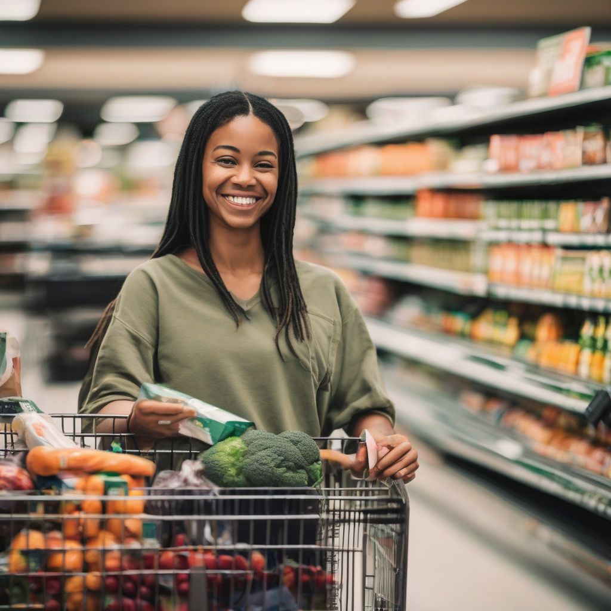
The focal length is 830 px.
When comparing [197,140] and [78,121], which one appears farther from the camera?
[78,121]

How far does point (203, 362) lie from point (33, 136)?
2128cm

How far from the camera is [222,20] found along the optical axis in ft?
27.9

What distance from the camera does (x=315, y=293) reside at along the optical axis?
188 cm

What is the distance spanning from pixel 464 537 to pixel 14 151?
22.6m

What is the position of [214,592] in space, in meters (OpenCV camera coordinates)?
(-0.13, 0.43, 1.23)

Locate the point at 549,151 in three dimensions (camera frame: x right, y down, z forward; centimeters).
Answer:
(125, -78, 422)

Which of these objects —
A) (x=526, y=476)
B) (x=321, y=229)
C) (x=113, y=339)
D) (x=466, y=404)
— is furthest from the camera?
(x=321, y=229)

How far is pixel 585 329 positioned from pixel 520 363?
1.95 ft

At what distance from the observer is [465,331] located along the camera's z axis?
18.0 feet

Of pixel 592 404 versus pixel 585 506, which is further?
pixel 585 506

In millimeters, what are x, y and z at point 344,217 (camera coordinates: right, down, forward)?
(381, -858, 8062)

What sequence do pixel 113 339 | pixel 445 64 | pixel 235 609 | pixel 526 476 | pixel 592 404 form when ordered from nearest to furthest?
pixel 235 609
pixel 113 339
pixel 592 404
pixel 526 476
pixel 445 64

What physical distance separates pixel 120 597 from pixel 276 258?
860 mm

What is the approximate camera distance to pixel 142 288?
173 centimetres

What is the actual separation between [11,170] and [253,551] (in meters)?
18.3

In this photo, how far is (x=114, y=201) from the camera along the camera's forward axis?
62.5 feet

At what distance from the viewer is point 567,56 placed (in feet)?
13.2

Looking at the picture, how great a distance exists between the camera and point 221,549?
1.24 metres

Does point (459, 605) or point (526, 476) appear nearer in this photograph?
point (459, 605)

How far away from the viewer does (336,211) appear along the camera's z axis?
847cm

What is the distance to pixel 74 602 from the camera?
4.04 feet

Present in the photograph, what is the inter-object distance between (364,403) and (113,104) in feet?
48.7
